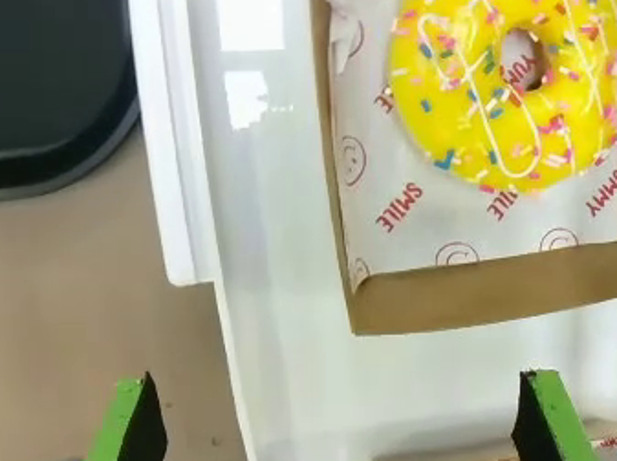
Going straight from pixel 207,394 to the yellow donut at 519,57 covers 18.4 centimetres.
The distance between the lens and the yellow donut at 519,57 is 23.6 centimetres.
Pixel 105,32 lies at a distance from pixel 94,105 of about 2.7 centimetres.
